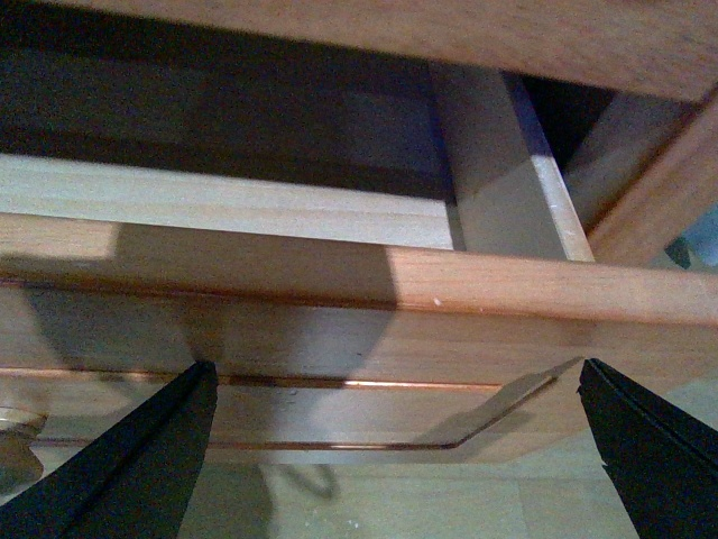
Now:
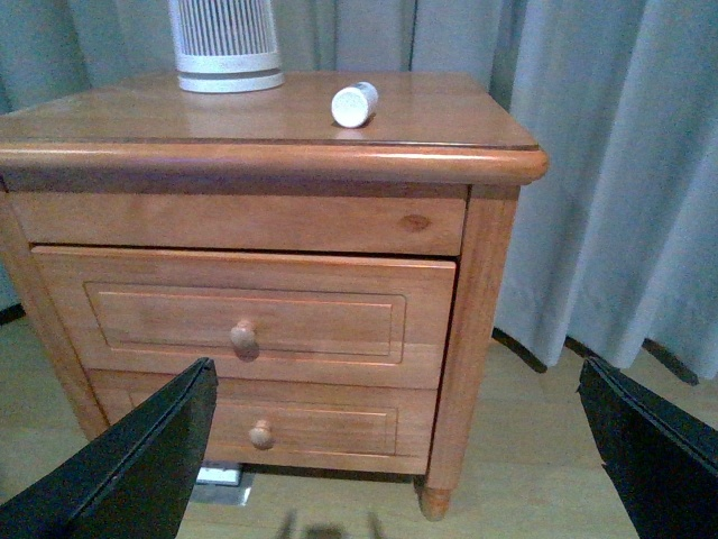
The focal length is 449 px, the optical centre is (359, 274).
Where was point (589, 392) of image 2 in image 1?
on the gripper
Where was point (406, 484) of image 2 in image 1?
hidden
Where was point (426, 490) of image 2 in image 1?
hidden
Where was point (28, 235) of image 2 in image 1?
out of view
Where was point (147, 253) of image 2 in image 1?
out of view
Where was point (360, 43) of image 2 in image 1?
out of view
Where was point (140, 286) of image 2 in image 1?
out of view
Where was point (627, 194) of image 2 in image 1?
out of view
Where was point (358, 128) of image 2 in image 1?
out of view
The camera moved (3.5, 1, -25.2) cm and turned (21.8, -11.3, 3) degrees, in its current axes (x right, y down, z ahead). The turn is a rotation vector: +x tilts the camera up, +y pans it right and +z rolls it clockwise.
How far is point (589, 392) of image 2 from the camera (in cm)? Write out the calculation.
Match in image 1: it moves with the camera, so can't triangulate
Depth by eye ~ 9.8 cm
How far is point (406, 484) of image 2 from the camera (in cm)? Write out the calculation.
Match in image 1: hidden, so can't triangulate
Depth by eye ~ 65.4 cm
